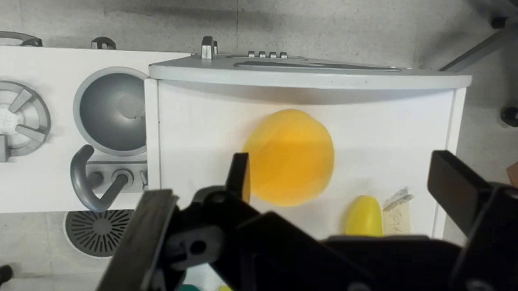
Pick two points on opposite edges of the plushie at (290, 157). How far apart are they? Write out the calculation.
Real span: about 6.6 cm
Edge pixels: (280, 110), (300, 204)
Apparent span = sqrt((300 - 280)^2 + (204 - 110)^2) = 96 px
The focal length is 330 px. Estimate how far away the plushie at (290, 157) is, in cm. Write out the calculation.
Distance = focal length * real span / apparent span = 330 * 6.6 / 96 = 22.7 cm
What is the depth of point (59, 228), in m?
1.101
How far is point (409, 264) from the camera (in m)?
0.087
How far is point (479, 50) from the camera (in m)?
1.050
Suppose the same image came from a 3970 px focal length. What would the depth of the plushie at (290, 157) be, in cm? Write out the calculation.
Distance = focal length * real span / apparent span = 3970 * 6.6 / 96 = 272.9 cm
